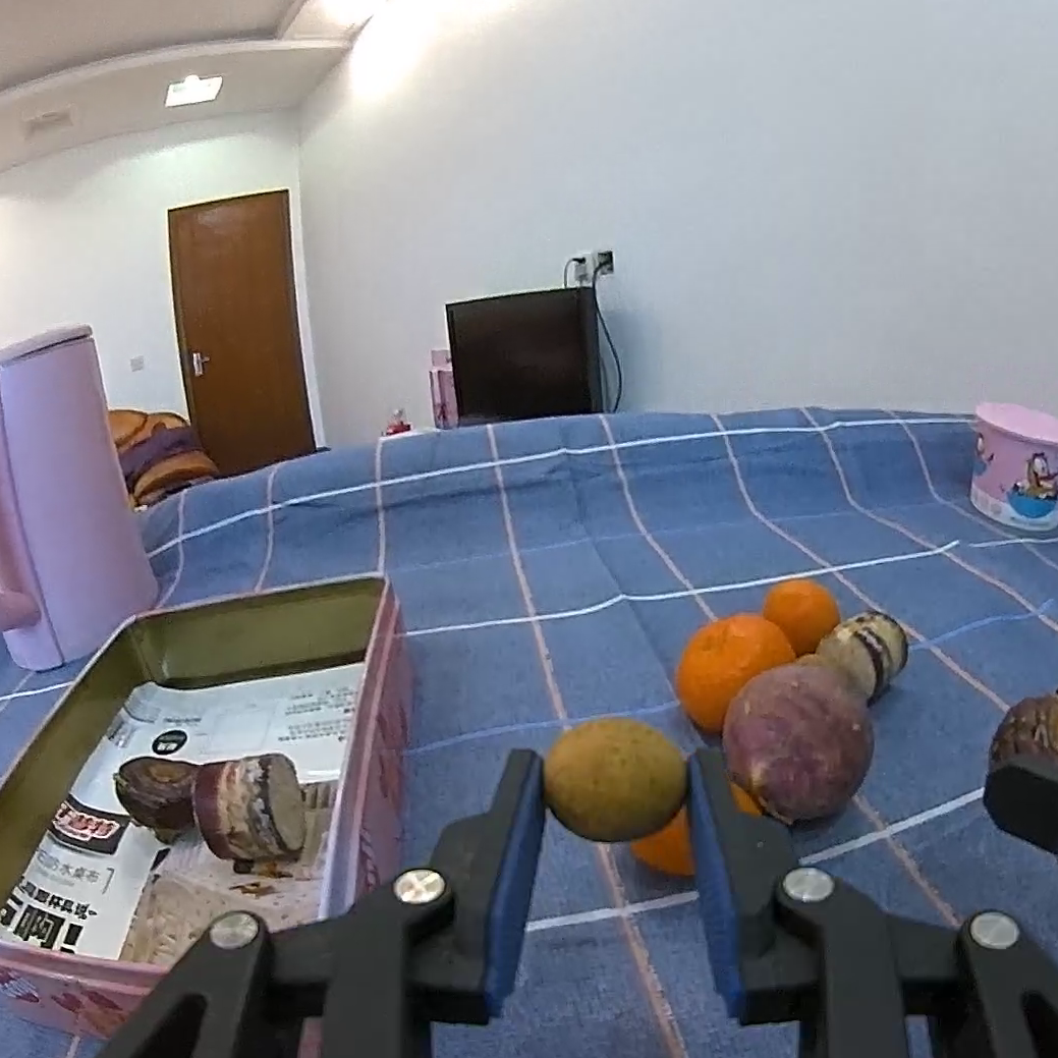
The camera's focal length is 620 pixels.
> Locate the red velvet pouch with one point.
Red velvet pouch not found
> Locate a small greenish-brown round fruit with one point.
615,777
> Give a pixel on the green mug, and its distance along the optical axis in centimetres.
Not in this picture
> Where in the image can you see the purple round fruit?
796,738
